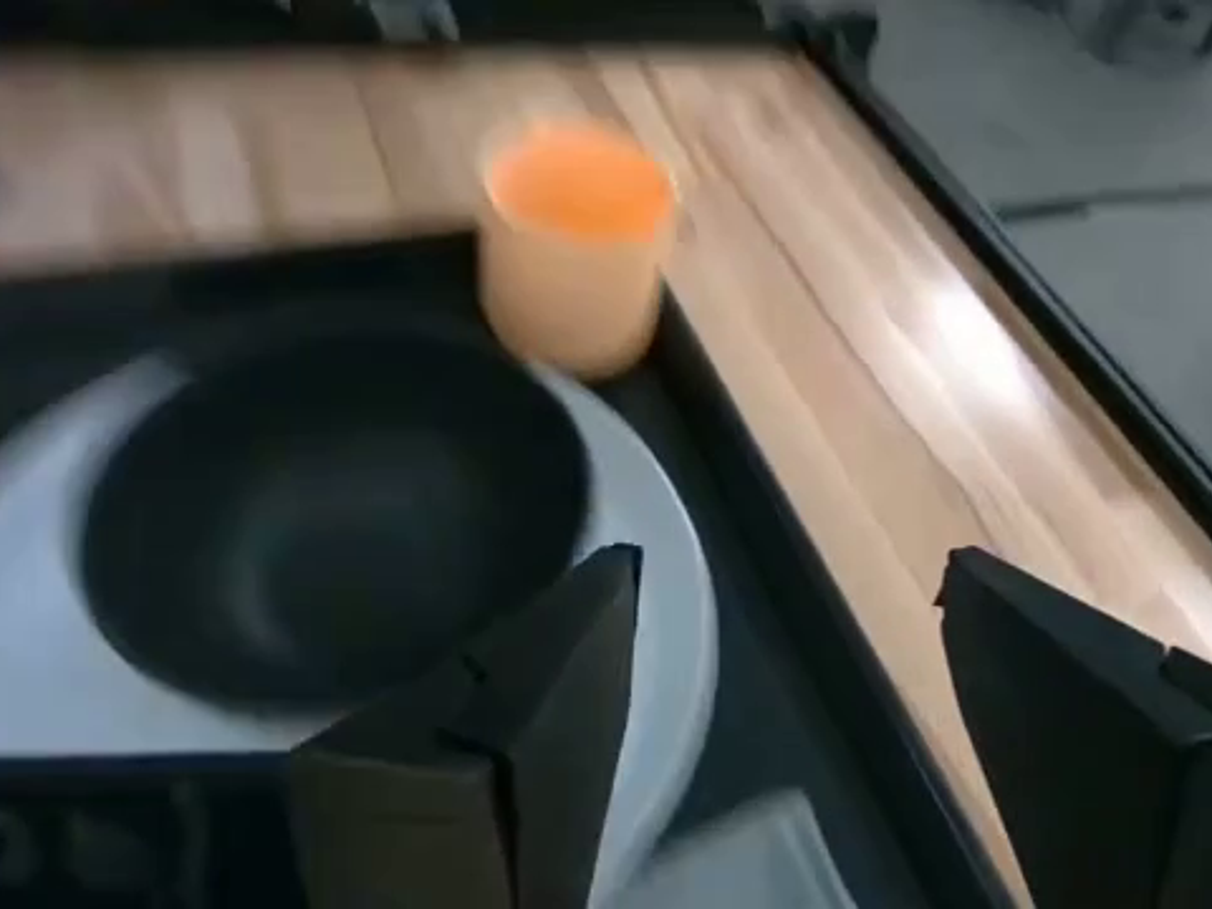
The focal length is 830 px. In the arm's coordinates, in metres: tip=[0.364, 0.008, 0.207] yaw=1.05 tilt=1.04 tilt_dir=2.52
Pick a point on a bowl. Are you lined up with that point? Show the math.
Bowl: pixel (334, 516)
Where the gripper would land if lowered straight down: (648, 901)
Offset right in the image ≈ -0.137 m
Offset up in the image ≈ 0.130 m
Image right, in the arm's axes = (cos(yaw), sin(yaw)) = (cos(1.05), sin(1.05)) = (0.498, 0.867)
Image up, in the arm's axes = (-sin(yaw), cos(yaw)) = (-0.867, 0.498)
Move = offset right * image right + offset up * image up = -0.137 * (0.498, 0.867) + 0.130 * (-0.867, 0.498) = (-0.181, -0.054) m
New position = tip + move = (0.364, 0.008) + (-0.181, -0.054) = (0.183, -0.046) m
Distance to move = sqrt((-0.181)^2 + (-0.054)^2) = 0.189 m
Lined up (within 0.02 m)? 0.189 >= 0.02, so no
